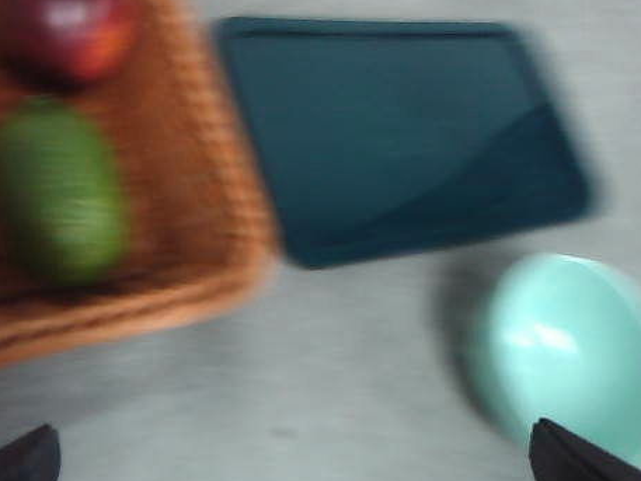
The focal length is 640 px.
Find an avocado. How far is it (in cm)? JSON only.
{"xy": [52, 166], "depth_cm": 25.9}
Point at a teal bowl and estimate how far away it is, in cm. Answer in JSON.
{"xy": [570, 348], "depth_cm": 40.2}
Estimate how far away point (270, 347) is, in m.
0.336
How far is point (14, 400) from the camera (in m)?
0.282
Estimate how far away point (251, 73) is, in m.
0.382
